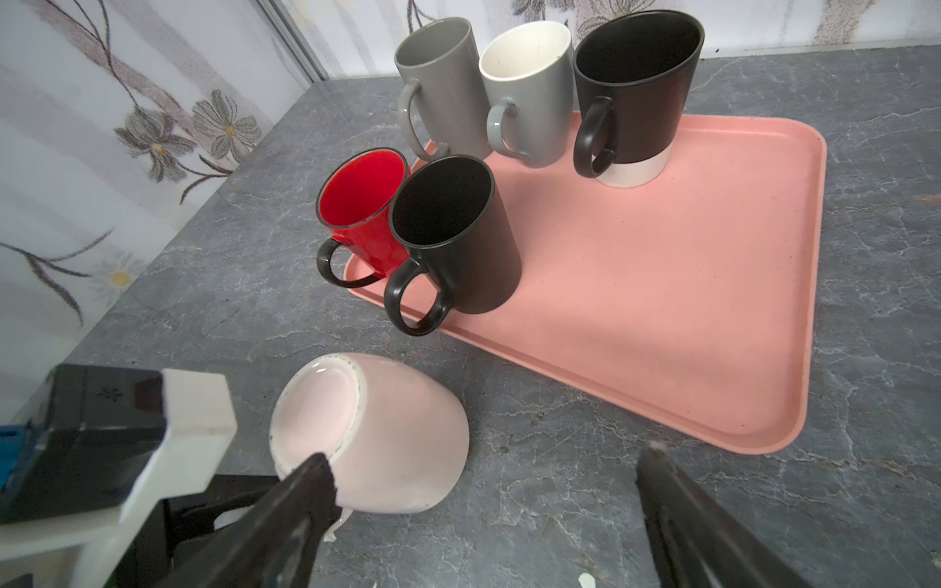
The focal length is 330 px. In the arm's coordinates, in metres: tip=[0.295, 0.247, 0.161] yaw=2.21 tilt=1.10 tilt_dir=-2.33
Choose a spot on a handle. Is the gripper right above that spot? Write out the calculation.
Handle: pixel (589, 168)
Where the gripper would land: (554, 501)
Gap right in the image ≈ 0.062 m
Gap up in the image ≈ 0.199 m
Image right, in the arm's axes = (cos(yaw), sin(yaw)) = (cos(2.21), sin(2.21)) = (-0.597, 0.803)
Image up, in the arm's axes = (-sin(yaw), cos(yaw)) = (-0.803, -0.597)
Move = gap right × image right + gap up × image up = 0.062 × (-0.597, 0.803) + 0.199 × (-0.803, -0.597) = (-0.197, -0.069) m
New position = tip + move = (0.295, 0.247) + (-0.197, -0.069) = (0.098, 0.178) m
Length of the move = √((-0.197)² + (-0.069)²) = 0.209 m
Lined up (within 0.02 m)? 0.209 ≥ 0.02, so no
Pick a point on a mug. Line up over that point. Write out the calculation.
Mug: pixel (638, 56)
Where the gripper would land: (554, 501)
Gap right in the image ≈ 0.120 m
Gap up in the image ≈ 0.289 m
Image right, in the arm's axes = (cos(yaw), sin(yaw)) = (cos(2.21), sin(2.21)) = (-0.597, 0.803)
Image up, in the arm's axes = (-sin(yaw), cos(yaw)) = (-0.803, -0.597)
Move = gap right × image right + gap up × image up = 0.120 × (-0.597, 0.803) + 0.289 × (-0.803, -0.597) = (-0.304, -0.076) m
New position = tip + move = (0.295, 0.247) + (-0.304, -0.076) = (-0.009, 0.171) m
Length of the move = √((-0.304)² + (-0.076)²) = 0.313 m
Lined up before moving (within 0.02 m)? 0.313 ≥ 0.02, so no
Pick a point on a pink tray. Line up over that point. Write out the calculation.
Pink tray: pixel (658, 309)
Where the gripper would land: (554, 501)
Gap right in the image ≈ 0.092 m
Gap up in the image ≈ 0.112 m
Image right, in the arm's axes = (cos(yaw), sin(yaw)) = (cos(2.21), sin(2.21)) = (-0.597, 0.803)
Image up, in the arm's axes = (-sin(yaw), cos(yaw)) = (-0.803, -0.597)
Move = gap right × image right + gap up × image up = 0.092 × (-0.597, 0.803) + 0.112 × (-0.803, -0.597) = (-0.145, 0.007) m
New position = tip + move = (0.295, 0.247) + (-0.145, 0.007) = (0.150, 0.254) m
Length of the move = √((-0.145)² + 0.007²) = 0.145 m
Lined up before moving (within 0.02 m)? 0.145 ≥ 0.02, so no
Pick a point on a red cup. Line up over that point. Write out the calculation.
Red cup: pixel (358, 190)
Where the gripper would land: (554, 501)
Gap right in the image ≈ -0.149 m
Gap up in the image ≈ 0.244 m
Image right, in the arm's axes = (cos(yaw), sin(yaw)) = (cos(2.21), sin(2.21)) = (-0.597, 0.803)
Image up, in the arm's axes = (-sin(yaw), cos(yaw)) = (-0.803, -0.597)
Move = gap right × image right + gap up × image up = -0.149 × (-0.597, 0.803) + 0.244 × (-0.803, -0.597) = (-0.107, -0.265) m
New position = tip + move = (0.295, 0.247) + (-0.107, -0.265) = (0.188, -0.018) m
Length of the move = √((-0.107)² + (-0.265)²) = 0.286 m
Lined up before moving (within 0.02 m)? 0.286 ≥ 0.02, so no
